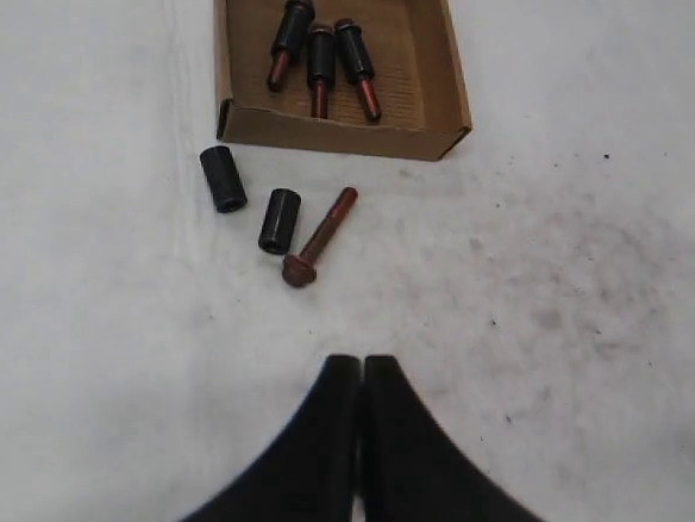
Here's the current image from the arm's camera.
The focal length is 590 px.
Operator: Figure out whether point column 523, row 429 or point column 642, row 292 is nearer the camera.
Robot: point column 523, row 429
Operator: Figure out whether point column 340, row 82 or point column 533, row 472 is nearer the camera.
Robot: point column 533, row 472
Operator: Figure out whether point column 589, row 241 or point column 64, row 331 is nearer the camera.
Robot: point column 64, row 331
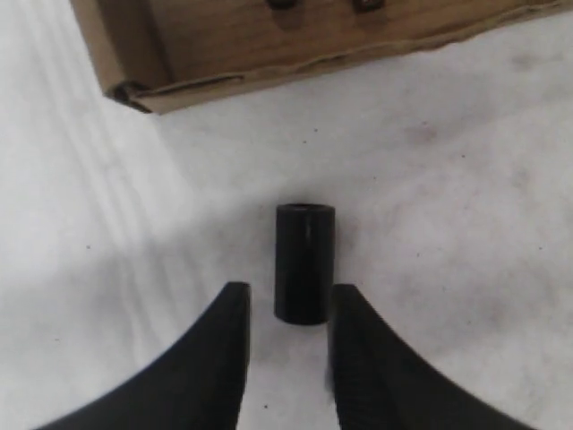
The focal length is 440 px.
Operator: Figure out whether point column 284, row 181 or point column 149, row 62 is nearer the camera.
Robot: point column 149, row 62
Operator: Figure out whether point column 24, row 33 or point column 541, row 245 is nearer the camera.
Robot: point column 24, row 33
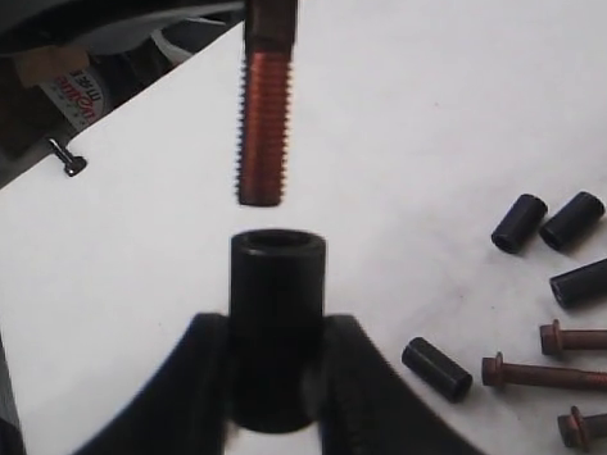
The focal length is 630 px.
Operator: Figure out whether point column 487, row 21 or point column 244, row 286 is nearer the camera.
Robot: point column 244, row 286
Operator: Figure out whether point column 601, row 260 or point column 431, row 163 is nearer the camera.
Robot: point column 601, row 260
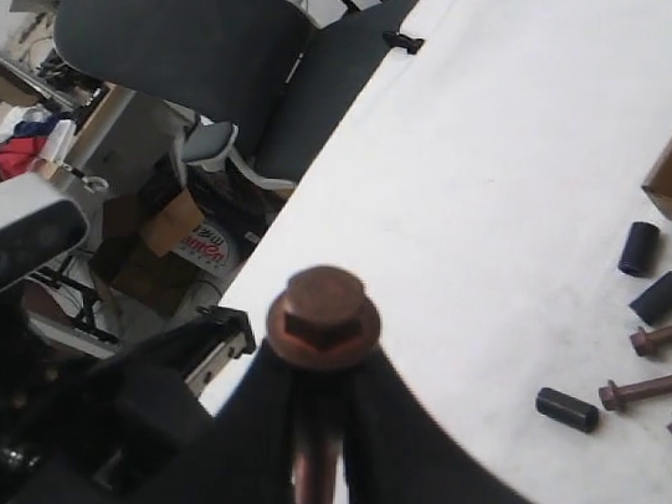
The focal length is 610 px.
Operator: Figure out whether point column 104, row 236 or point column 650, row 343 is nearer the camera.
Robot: point column 650, row 343
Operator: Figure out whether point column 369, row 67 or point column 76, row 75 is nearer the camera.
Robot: point column 369, row 67
